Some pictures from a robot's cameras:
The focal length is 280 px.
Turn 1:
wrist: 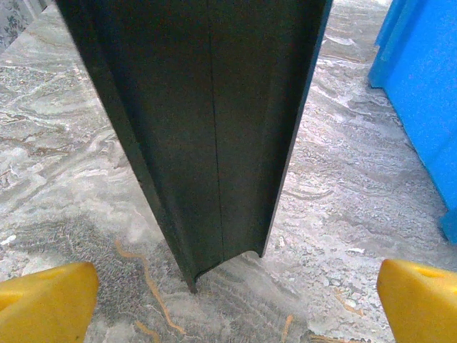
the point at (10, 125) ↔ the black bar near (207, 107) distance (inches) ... 8.9
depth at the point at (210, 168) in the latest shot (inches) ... 3.1
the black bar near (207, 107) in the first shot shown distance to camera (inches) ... 2.4
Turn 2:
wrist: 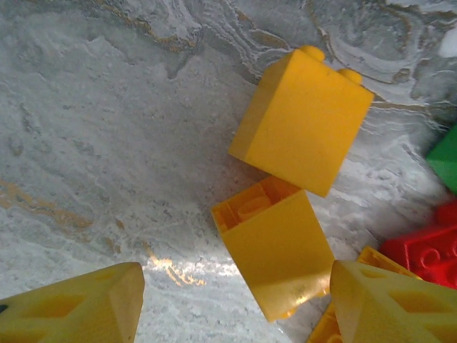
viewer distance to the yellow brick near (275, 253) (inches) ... 3.7
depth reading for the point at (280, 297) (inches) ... 3.8
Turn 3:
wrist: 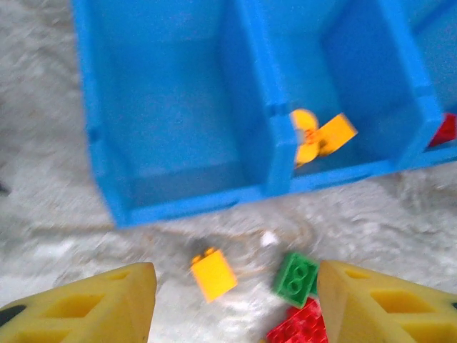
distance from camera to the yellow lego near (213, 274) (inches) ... 10.8
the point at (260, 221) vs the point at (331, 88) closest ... point at (260, 221)
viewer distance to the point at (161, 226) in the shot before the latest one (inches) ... 4.6
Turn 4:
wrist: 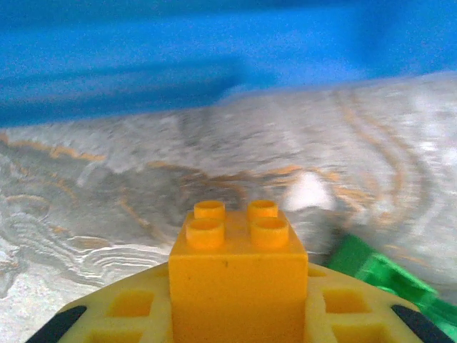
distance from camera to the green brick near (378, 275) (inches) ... 4.7
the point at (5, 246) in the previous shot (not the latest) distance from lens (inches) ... 10.9
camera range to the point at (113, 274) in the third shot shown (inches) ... 3.2
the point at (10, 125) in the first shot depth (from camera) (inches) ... 8.4
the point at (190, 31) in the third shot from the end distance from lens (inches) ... 4.2
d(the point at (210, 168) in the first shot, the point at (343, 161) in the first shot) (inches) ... 5.5
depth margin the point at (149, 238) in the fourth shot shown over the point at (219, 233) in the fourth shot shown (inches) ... 2.1
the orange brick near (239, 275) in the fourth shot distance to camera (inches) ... 2.4
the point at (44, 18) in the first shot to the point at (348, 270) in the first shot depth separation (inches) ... 6.6
